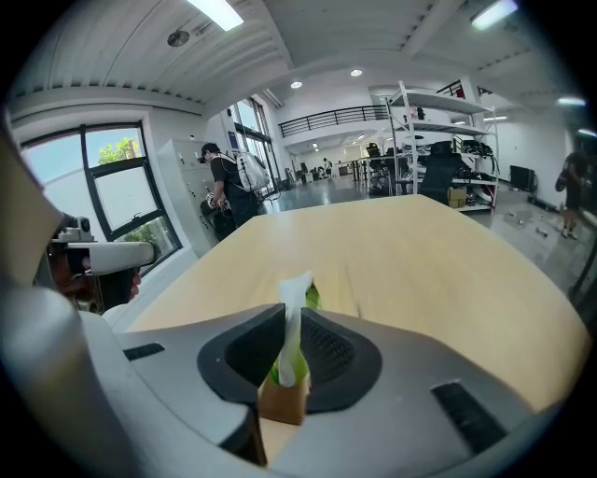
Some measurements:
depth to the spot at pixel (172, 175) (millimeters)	1374
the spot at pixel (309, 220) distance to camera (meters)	0.607
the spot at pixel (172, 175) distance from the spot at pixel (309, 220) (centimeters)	196.0
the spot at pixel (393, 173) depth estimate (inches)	135.9
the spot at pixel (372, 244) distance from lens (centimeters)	35.1
